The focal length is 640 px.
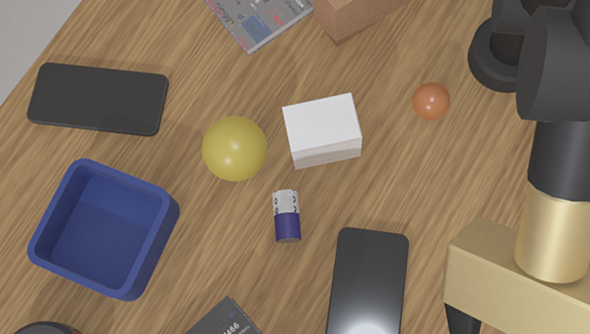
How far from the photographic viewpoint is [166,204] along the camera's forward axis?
63.4 cm

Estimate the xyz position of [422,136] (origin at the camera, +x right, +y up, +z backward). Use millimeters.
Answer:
(135, 32, -680)

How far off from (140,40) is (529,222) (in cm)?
50.7

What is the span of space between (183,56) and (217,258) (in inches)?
9.28

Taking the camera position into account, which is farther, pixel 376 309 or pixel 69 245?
pixel 69 245

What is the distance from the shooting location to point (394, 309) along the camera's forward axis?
0.622 m

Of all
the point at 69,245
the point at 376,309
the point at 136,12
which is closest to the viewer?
the point at 376,309

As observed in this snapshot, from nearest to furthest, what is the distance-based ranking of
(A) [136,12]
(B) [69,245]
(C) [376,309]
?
(C) [376,309], (B) [69,245], (A) [136,12]

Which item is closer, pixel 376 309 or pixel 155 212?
pixel 376 309

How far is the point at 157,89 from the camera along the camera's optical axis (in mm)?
709

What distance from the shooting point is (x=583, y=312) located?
0.381 metres

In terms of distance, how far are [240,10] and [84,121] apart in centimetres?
21.3

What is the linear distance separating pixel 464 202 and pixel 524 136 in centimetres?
9.8

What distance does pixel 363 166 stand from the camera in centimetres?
67.5

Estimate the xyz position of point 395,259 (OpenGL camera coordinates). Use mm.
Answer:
(100, -92, -636)

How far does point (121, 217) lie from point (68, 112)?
5.37 inches

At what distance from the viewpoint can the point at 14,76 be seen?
172.6cm

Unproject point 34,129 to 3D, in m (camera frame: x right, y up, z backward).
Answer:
(-0.290, 0.041, -0.714)

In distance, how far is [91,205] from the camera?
2.233ft

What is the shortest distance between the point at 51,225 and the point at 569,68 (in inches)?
20.32

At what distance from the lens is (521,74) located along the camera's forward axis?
0.369 m

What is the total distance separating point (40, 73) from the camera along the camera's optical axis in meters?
0.725
